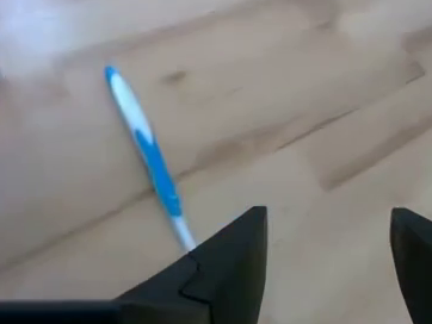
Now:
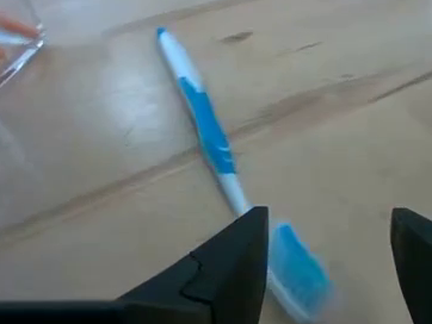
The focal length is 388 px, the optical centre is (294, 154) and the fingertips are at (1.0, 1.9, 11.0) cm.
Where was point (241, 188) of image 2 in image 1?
[187, 227]
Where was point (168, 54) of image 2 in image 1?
[120, 100]
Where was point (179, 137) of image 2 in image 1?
[133, 180]
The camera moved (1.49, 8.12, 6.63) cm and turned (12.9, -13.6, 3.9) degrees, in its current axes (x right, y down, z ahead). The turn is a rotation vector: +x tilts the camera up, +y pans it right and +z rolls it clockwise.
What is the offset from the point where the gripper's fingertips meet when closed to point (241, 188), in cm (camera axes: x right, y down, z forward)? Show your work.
Same point in image 1: (187, 227)
Lens distortion: small
Corrected for the turn = (187, 227) rotated by (-12.9, 13.6, -3.9) degrees = (286, 323)
Parallax in y = 323 - 188 = 135 px
Pixels from centre = 323 - 154 = 169 px
Depth = (focal length · move down - pixels from centre · move ahead) / parallax = (388 · 8.12 - 169 · 6.63) / 135 = (3150.56 - 1120.47) / 135 = 2030.09 / 135 = 15.0 cm
Right of the camera = (x - centre x) · depth / focal length = (241 - 294) · 15.0 / 388 = -2.0 cm
Down from the camera = (y - centre y) · depth / focal length = (188 - 154) · 15.0 / 388 = 1.3 cm
From the fingertips = (right, down, depth) - fingertips = (-2.0, 1.3, 15.0) - (1.0, 1.9, 11.0) = (-3.0, -0.6, 4.0) cm
Would closing now pinch that exact spot? no
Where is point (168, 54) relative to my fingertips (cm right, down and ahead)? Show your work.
Same point in image 1: (120, 100)
Lens distortion: small
Corrected for the turn = (120, 100) rotated by (-12.9, 13.6, -3.9) degrees = (222, 197)
Parallax in y = 197 - 54 = 143 px
Pixels from centre = 197 - 154 = 43 px
Depth = (focal length · move down - pixels from centre · move ahead) / parallax = (388 · 8.12 - 43 · 6.63) / 143 = (3150.56 - 285.09) / 143 = 2865.47 / 143 = 20.0 cm
Right of the camera = (x - centre x) · depth / focal length = (168 - 294) · 20.0 / 388 = -6.5 cm
Down from the camera = (y - centre y) · depth / focal length = (54 - 154) · 20.0 / 388 = -5.2 cm
From the fingertips = (right, down, depth) - fingertips = (-6.5, -5.2, 20.0) - (1.0, 1.9, 11.0) = (-7.5, -7.1, 9.0) cm
Would closing now pinch that exact spot? no
